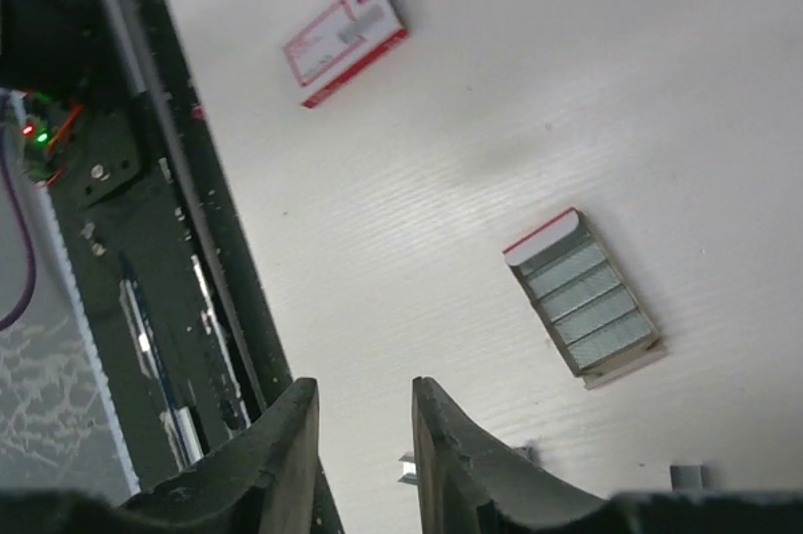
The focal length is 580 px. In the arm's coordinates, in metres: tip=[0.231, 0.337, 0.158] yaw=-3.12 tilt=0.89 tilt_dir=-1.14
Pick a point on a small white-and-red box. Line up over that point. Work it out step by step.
Small white-and-red box: at (354, 30)
Spot straight below the gripper: (504, 328)
Gap right in the picture ≈ -0.078 m
Gap up in the picture ≈ 0.153 m
Picture right, in the arm's axes = (cos(yaw), sin(yaw)) = (cos(-3.12), sin(-3.12)) = (-1.000, -0.022)
Picture up, in the arm's axes = (-sin(yaw), cos(yaw)) = (0.022, -1.000)
Move = gap right × picture right + gap up × picture up = -0.078 × (-1.000, -0.022) + 0.153 × (0.022, -1.000) = (0.081, -0.151) m
Goal = tip + move = (0.231, 0.337) + (0.081, -0.151) = (0.312, 0.186) m
Distance to move = √(0.081² + (-0.151)²) = 0.171 m
Lined up to begin with (within 0.02 m)? 0.171 ≥ 0.02, so no
